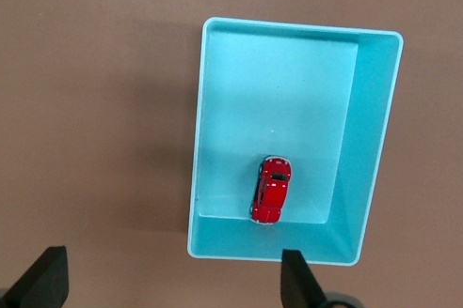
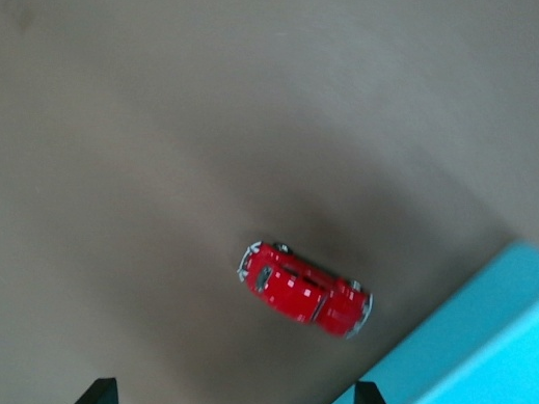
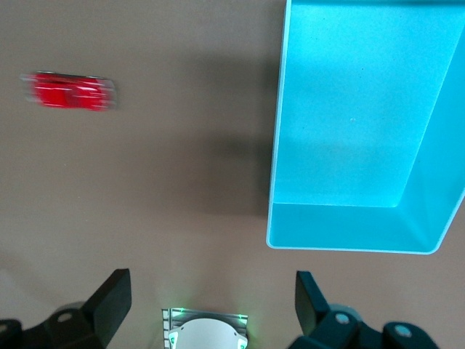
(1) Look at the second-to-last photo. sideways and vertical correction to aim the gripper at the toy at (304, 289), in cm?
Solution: right: 4.3, then up: 0.5
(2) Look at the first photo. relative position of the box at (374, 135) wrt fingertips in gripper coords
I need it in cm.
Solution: right: 24.4, then up: 1.0, then forward: 32.2
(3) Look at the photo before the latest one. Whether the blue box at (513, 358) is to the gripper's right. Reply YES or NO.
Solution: YES.
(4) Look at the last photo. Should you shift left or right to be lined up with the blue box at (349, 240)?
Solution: right
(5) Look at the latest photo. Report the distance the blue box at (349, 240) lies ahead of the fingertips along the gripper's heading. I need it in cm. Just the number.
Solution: 23.6
